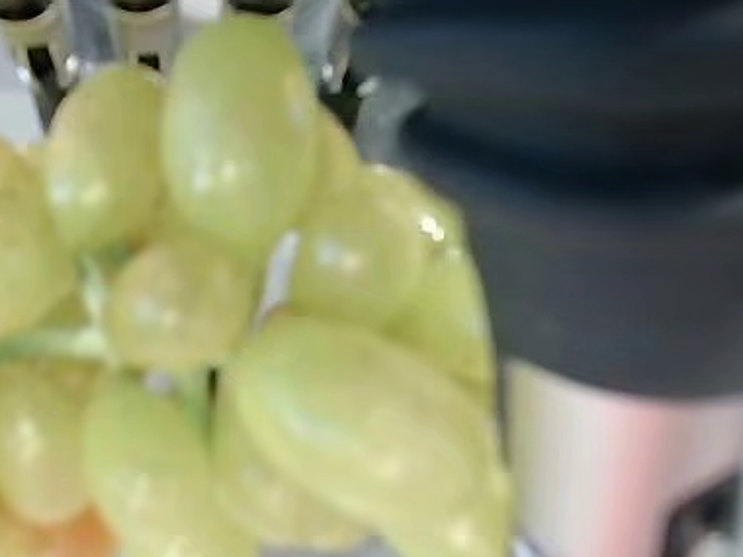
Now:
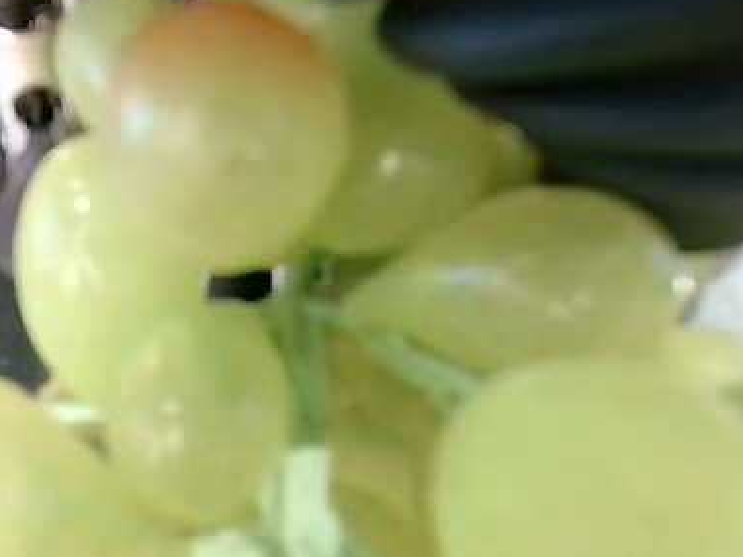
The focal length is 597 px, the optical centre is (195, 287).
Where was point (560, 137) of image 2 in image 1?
on the gripper
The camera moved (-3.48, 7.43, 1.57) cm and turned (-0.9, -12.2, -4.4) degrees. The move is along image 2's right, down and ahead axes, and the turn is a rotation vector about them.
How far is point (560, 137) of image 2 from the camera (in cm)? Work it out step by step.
In image 1: it moves with the camera, so can't triangulate
Depth ~ 6.0 cm
